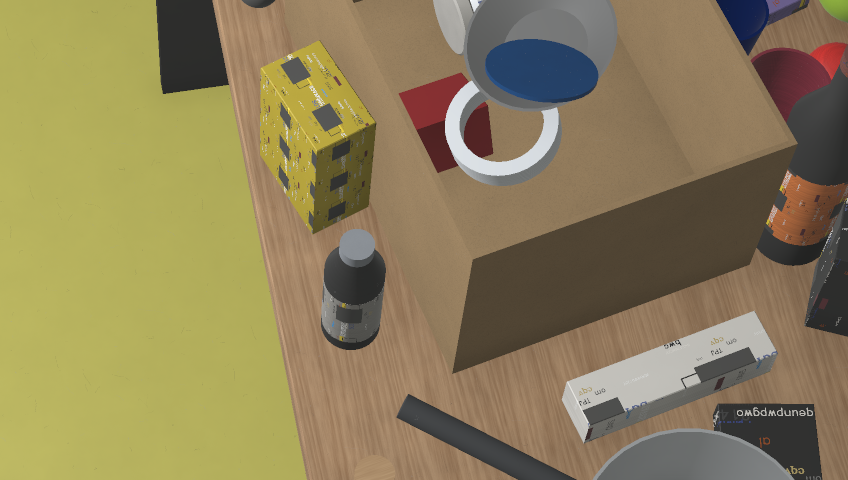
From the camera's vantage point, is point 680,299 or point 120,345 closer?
point 680,299

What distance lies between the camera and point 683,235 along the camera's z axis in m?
2.095

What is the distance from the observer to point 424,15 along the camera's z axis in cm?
232.2

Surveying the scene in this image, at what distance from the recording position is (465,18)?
223.8 cm

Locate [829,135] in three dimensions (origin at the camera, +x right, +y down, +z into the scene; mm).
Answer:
(343, -88, 2041)

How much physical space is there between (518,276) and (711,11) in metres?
0.294

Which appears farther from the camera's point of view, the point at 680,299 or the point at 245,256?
the point at 245,256

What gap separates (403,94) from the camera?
2.218 meters

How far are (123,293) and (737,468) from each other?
1264 millimetres

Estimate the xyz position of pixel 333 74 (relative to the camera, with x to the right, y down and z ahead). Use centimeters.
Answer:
(-7.9, -14.5, 210.9)

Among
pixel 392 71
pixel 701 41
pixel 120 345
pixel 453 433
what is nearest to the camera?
pixel 453 433

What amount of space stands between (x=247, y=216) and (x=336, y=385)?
1.074m

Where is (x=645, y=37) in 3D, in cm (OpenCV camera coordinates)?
(20.8, -19.0, 226.2)

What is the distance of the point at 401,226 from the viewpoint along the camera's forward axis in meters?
2.143

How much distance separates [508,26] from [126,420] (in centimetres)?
106.1

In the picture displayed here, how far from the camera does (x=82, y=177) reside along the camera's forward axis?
319.7 centimetres

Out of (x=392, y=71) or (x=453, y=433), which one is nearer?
(x=453, y=433)

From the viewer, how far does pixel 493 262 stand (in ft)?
6.484

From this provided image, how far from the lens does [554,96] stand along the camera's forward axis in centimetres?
206.5

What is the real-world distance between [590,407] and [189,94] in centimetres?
130.5

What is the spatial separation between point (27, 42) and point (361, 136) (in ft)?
4.277

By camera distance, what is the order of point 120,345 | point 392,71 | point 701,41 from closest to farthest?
point 701,41, point 392,71, point 120,345

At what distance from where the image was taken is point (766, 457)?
200.4 cm
